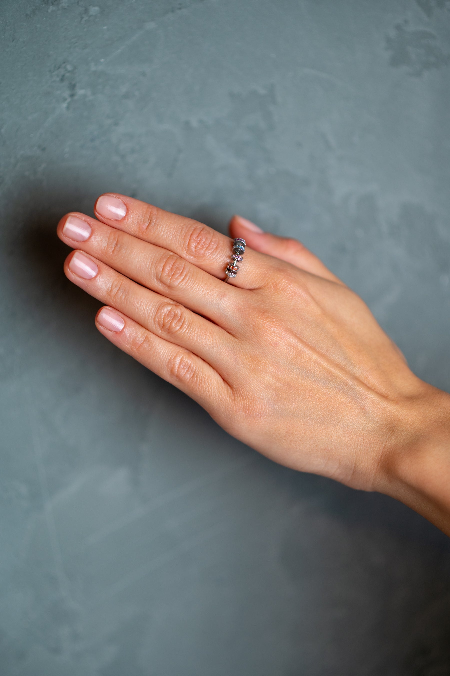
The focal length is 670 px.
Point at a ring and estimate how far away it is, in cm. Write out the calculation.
Position in the image: (235, 258)
Edges: (227, 281), (241, 237)
Size in pixels = √((241 - 227)² + (281 - 237)²) = 46 px
Physical size ≈ 1.9 cm
Depth = focal length · physical size / size in pixels = 670 · 1.9 / 46 = 27.7 cm
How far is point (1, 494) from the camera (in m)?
0.29
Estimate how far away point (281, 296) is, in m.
0.29
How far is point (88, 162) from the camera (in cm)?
29.8
